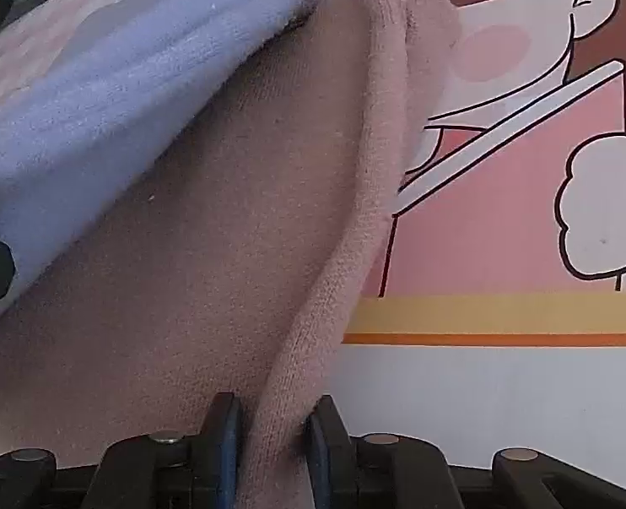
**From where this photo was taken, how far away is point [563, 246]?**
155 mm

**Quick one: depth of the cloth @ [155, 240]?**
188 mm

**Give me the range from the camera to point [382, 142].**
176 mm

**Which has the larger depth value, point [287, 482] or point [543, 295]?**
Point [543, 295]

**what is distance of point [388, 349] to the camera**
168 mm

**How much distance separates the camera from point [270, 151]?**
189 mm

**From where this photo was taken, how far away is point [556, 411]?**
135 mm

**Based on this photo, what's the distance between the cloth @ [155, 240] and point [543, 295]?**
113 mm

